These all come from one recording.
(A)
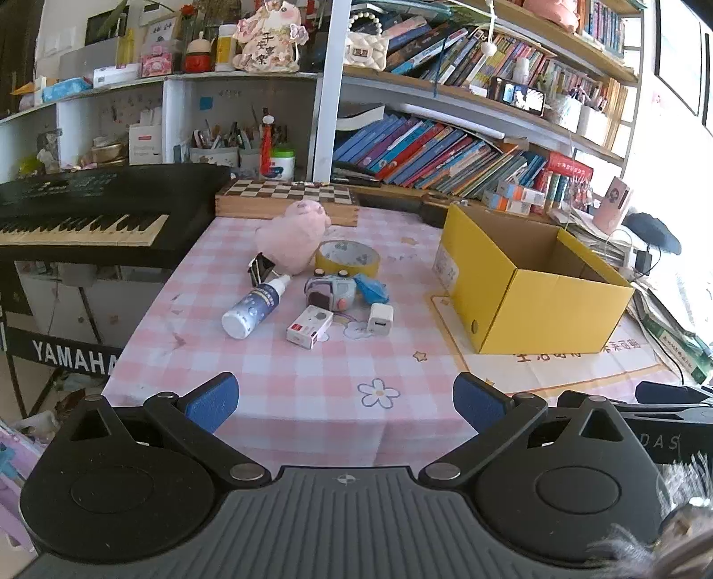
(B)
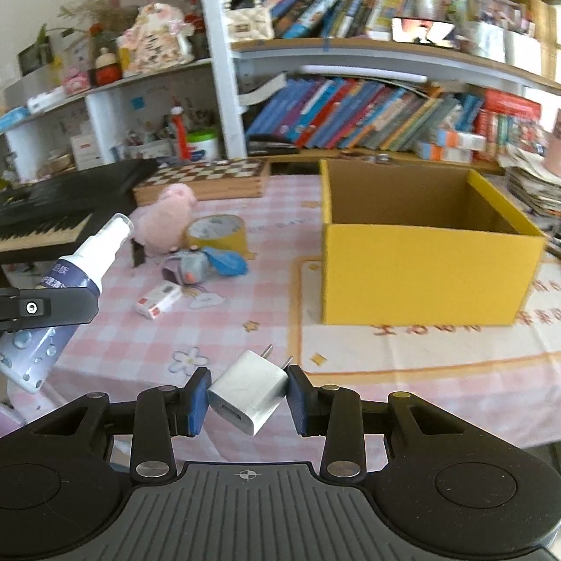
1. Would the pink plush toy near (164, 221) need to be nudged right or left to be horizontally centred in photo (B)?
Right.
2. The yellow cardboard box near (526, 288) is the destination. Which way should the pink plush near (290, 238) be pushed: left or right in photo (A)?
Right.
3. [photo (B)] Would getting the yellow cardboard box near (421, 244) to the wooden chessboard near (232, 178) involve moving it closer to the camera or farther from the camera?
Farther.
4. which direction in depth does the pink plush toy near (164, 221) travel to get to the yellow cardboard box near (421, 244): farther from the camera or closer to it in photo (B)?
Closer.
